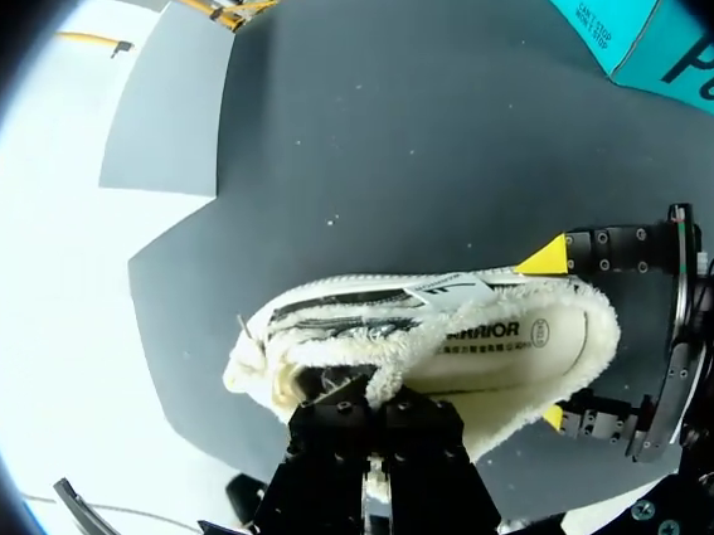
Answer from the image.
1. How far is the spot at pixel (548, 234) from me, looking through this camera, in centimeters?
13.7
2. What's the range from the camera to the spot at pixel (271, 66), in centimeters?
22.1
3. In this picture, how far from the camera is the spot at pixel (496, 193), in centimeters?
14.9
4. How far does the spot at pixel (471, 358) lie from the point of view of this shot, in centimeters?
13.0
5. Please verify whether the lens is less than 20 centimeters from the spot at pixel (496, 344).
yes
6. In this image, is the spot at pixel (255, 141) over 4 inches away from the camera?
yes
